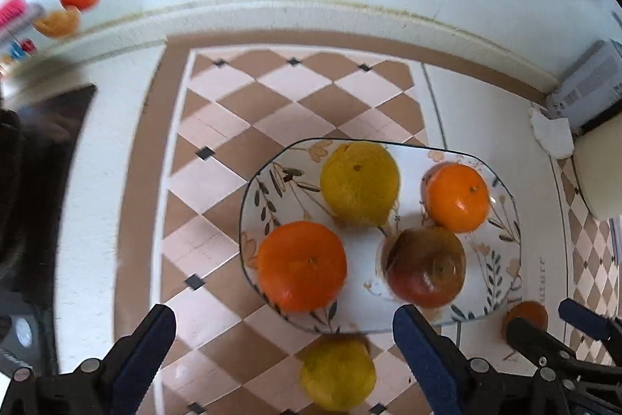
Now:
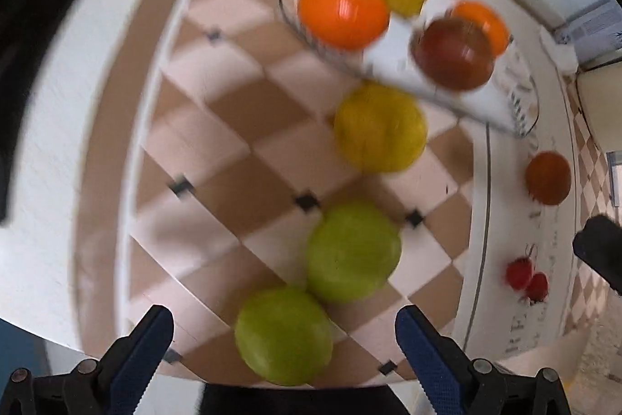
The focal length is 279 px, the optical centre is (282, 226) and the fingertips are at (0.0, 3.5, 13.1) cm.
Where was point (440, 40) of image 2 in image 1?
[407, 276]
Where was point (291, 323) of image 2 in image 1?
out of view
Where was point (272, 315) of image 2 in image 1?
out of view
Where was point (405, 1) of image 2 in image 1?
[371, 210]
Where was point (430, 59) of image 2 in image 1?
[397, 287]
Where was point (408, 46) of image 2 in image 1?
[377, 261]
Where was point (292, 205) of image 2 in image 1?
out of view
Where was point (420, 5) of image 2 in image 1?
[387, 210]
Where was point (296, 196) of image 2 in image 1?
[280, 413]
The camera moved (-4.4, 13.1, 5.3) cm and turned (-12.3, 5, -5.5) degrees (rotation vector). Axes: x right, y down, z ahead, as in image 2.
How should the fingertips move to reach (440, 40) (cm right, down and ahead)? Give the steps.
Match in image 1: (407, 276)
Lens distortion: too large to triangulate
Depth by eye ~ 13.7 cm
Right of the camera ~ 10.9 cm
Down from the camera ~ -12.8 cm
Offset = (right, down, depth) - fingertips = (10.9, -12.8, 13.7) - (0.0, 3.5, 13.1) = (10.9, -16.3, 0.6) cm
Between the fingers? no
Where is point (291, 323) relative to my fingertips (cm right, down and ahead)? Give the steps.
Match in image 1: out of view, so can't triangulate
Depth by eye ~ 13.6 cm
Right of the camera ~ 0.4 cm
Down from the camera ~ 4.9 cm
Offset = (right, down, depth) - fingertips = (0.4, 4.9, 13.6) - (0.0, 3.5, 13.1) = (0.4, 1.4, 0.5) cm
Between the fingers? maybe
